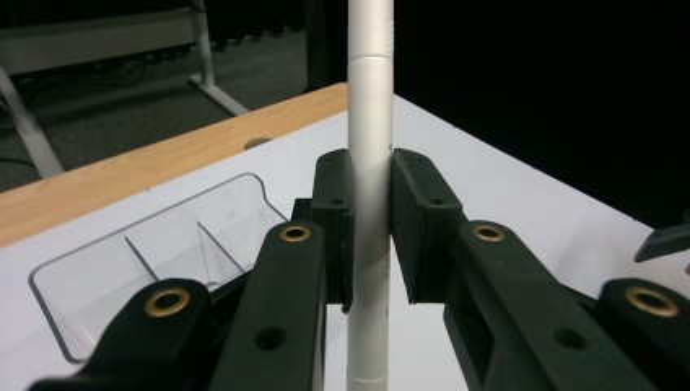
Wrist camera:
- Depth estimate for the organiser at (153, 251), please. Give it in centimeters. Reply in plain English.
- Depth: 21.3 cm.
- Compute the depth of the spot at (505, 106) in camera coordinates. Give it in centimeters. Reply in plain English.
- The camera is 73.7 cm from the spot at (505, 106).
- distance the pen at (370, 171) and the organiser at (153, 251)
Give it in centimeters. Reply in plain English.
- Somewhere around 16.8 cm.
- Quick one: the pen at (370, 171) nearer the lens than the spot at (521, 225)?
- Yep
- quick check: the spot at (166, 180) or the spot at (28, 175) closer to cam? Reply in plain English.
- the spot at (166, 180)
- The spot at (88, 163) — depth (centimeters)? Reply in plain English.
- About 130.5 cm.
- What distance is the spot at (51, 56) from the camera at (centimeters)? Reply in plain English.
- The spot at (51, 56) sits about 129.1 cm away.
